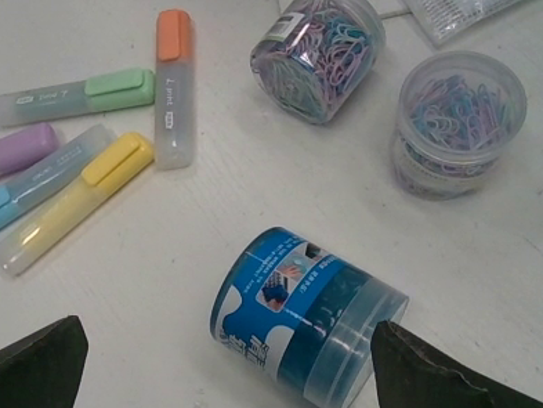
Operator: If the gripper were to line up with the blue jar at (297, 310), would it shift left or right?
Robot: Right
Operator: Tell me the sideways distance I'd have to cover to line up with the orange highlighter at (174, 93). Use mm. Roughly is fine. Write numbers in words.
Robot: Forty-three millimetres left
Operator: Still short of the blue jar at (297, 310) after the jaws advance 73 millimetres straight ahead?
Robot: No
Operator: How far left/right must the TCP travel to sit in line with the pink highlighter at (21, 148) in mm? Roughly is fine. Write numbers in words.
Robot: One hundred forty-four millimetres left
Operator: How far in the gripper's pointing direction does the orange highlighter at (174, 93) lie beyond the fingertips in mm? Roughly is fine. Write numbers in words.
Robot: Two hundred twenty-four millimetres
